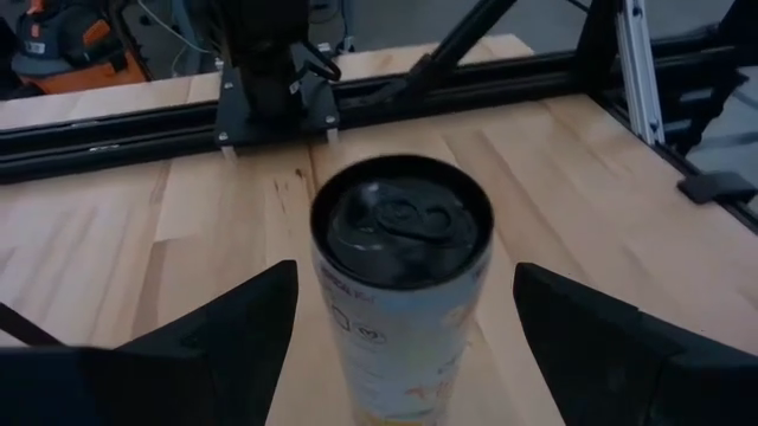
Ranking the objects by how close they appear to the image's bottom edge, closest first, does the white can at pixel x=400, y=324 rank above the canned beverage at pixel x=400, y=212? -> Yes.
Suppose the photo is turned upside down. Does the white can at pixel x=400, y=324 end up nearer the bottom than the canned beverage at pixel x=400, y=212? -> No.
